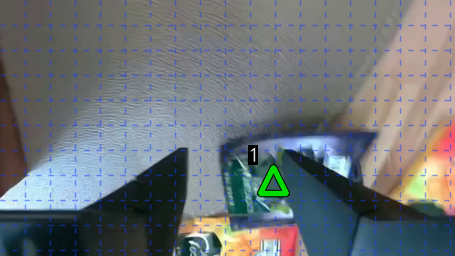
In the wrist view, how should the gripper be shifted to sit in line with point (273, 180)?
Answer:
right by 1.8 cm / down by 1.7 cm
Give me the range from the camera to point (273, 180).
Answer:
roughly 12.7 cm
